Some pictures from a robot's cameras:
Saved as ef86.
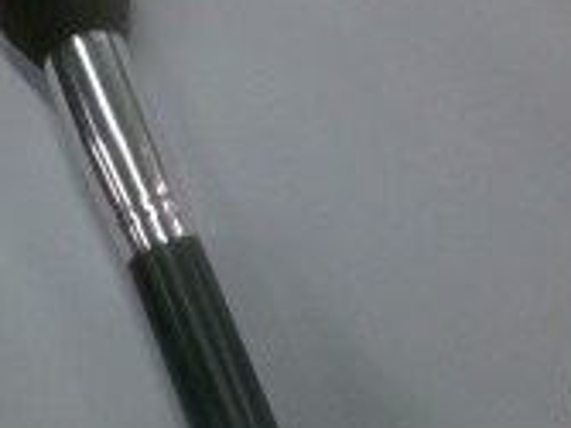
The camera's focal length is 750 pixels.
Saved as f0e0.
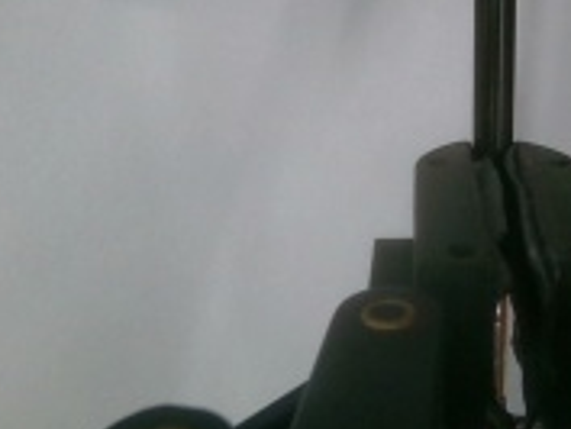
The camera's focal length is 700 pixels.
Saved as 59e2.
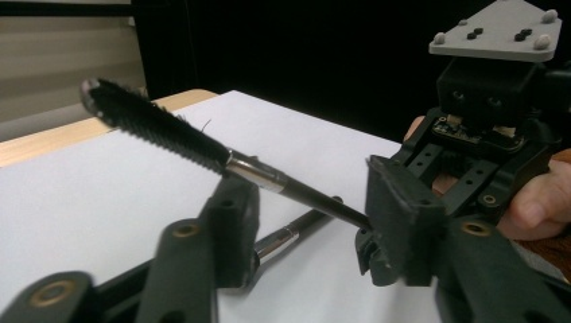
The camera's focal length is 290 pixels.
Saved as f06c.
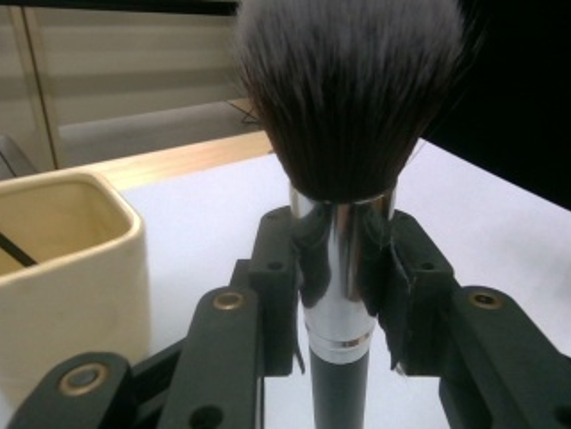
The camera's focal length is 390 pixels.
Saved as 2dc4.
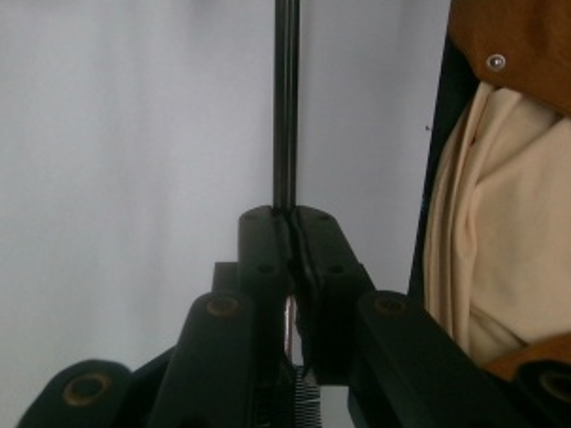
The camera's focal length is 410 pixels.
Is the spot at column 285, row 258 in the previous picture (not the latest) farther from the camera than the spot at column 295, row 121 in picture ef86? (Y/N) N
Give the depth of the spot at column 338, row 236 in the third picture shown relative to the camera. 29.6 centimetres
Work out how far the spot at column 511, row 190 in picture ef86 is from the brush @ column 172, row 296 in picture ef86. 8.2 centimetres
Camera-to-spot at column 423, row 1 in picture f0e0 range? 21.6 centimetres
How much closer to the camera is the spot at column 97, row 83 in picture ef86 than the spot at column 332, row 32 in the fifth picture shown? 2.9 centimetres
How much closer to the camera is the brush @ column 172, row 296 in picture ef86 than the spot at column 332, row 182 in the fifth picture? 3.5 centimetres
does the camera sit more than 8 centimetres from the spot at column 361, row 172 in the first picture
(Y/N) Y
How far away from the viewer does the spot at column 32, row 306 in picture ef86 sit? 16.1 centimetres
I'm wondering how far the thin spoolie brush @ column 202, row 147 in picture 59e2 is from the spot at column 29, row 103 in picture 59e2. 163.1 centimetres
